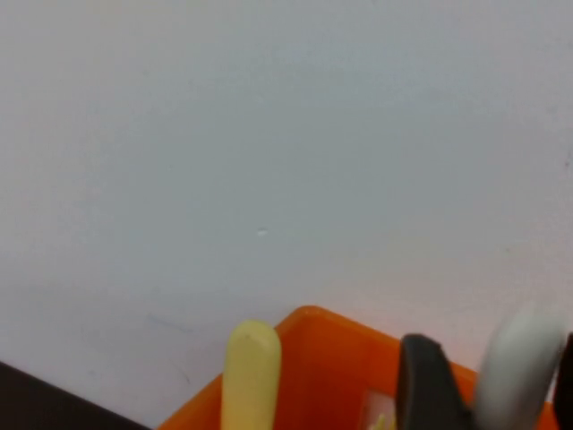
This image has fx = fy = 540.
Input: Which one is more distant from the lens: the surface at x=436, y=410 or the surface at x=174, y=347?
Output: the surface at x=174, y=347
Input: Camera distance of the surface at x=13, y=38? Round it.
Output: ~34 centimeters
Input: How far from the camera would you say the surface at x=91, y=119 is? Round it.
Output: ~34 centimeters
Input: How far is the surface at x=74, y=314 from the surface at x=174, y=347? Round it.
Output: ~9 centimeters
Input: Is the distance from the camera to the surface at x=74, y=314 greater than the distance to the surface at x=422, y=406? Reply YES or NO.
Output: YES
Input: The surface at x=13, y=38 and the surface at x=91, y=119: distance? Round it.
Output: ~7 centimeters
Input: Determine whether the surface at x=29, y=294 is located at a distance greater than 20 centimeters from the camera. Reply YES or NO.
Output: YES
